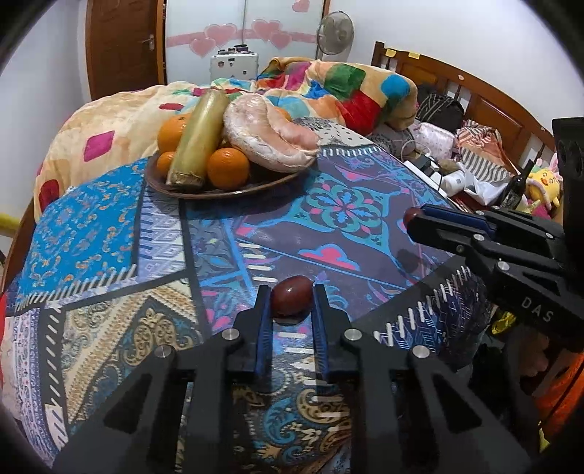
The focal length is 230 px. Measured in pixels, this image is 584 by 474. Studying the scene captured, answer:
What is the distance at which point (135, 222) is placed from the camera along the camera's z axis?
0.168m

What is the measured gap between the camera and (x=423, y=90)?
916mm

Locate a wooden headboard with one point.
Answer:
[485, 95]

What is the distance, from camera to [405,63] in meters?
1.025

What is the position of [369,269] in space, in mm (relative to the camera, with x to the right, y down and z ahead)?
(54, 24, 149)

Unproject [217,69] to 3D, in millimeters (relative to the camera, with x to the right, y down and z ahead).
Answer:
(-550, -1218, 1249)

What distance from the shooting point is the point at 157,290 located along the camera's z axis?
0.416 ft

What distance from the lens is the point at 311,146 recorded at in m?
0.209

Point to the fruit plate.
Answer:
(218,191)

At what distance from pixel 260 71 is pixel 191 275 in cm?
213.2

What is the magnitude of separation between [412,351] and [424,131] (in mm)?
1004

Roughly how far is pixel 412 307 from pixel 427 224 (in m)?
0.055

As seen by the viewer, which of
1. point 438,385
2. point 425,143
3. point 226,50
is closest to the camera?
point 438,385

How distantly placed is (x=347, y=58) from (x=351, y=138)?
6.158 feet

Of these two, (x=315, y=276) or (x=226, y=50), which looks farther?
(x=226, y=50)

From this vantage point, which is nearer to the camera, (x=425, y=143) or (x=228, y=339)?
(x=228, y=339)

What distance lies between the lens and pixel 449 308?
0.128 m

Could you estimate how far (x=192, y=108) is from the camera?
39.8cm

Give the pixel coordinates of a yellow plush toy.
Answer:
[544,182]

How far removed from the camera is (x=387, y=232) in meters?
0.180

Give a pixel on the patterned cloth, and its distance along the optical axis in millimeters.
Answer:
(109, 233), 157 millimeters
